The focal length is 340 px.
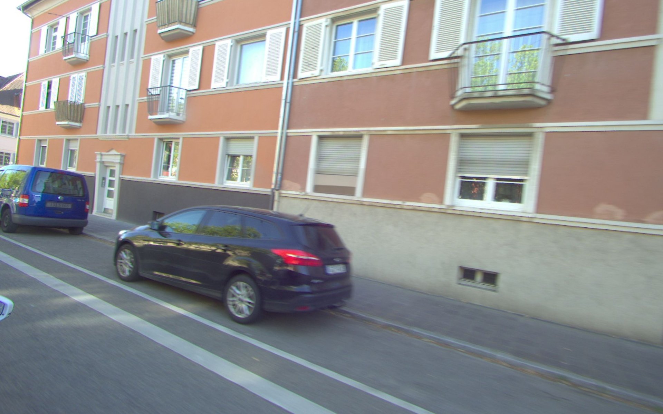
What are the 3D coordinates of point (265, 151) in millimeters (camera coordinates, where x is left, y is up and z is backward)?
(2051, 1865, -10255)

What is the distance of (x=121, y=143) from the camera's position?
14.6m

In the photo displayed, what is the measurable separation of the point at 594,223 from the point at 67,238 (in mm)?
12540

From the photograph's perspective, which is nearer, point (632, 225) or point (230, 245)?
point (230, 245)

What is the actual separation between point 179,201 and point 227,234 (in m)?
8.31

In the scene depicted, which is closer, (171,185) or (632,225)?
(632,225)

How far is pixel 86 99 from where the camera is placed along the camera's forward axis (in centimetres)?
1634

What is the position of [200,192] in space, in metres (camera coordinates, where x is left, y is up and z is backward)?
(4.54, 0.77, -11.65)

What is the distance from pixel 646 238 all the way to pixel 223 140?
10.8m

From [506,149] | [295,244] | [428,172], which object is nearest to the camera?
[295,244]

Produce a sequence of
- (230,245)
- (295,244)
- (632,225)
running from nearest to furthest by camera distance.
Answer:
(295,244) → (230,245) → (632,225)

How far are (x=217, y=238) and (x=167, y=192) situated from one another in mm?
9006

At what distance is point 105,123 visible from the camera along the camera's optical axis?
15.4 metres

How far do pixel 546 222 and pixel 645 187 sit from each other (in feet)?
4.99

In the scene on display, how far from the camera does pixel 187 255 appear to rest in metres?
4.99

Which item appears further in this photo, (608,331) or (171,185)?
(171,185)

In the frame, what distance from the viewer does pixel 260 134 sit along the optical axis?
10.3 meters

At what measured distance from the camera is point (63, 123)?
1644cm

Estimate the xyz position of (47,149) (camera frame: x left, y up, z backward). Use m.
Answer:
(16.20, 3.64, -19.31)

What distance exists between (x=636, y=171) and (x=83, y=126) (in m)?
20.4

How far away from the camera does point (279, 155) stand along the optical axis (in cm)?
984

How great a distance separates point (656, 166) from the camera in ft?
18.7

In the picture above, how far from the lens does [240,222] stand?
4.84 metres
